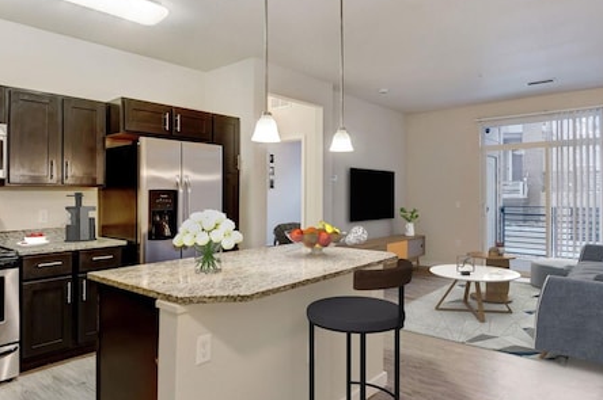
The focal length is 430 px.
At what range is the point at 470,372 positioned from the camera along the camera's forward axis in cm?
313

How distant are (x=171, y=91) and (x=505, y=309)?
14.5ft

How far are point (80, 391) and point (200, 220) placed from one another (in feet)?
5.68

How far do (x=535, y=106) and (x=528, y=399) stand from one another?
508cm

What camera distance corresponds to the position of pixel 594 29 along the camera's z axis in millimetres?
3875

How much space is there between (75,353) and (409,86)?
16.2 feet

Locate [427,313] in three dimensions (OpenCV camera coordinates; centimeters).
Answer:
(134, 122, 455)

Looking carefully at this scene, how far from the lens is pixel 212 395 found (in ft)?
5.97

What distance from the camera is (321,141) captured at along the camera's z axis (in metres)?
5.56

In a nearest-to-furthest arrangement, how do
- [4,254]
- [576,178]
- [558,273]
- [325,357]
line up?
[325,357]
[4,254]
[558,273]
[576,178]

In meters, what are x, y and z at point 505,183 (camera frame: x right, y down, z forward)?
(3.40, -0.27, 7.08)

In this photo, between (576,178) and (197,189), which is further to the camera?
(576,178)

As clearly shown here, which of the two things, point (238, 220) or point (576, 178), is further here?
point (576, 178)

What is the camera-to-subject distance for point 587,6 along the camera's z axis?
3.41 metres

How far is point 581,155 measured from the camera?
612cm

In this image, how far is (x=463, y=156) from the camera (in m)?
7.22

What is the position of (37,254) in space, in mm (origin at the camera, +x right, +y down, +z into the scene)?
(-1935, 399, 3132)

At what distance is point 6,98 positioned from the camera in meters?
3.29

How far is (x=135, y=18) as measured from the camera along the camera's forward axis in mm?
3362

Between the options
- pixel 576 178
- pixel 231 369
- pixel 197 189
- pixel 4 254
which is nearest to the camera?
pixel 231 369

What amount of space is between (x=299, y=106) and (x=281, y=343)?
181 inches

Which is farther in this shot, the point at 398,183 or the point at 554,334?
the point at 398,183

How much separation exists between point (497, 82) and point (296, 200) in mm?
3849
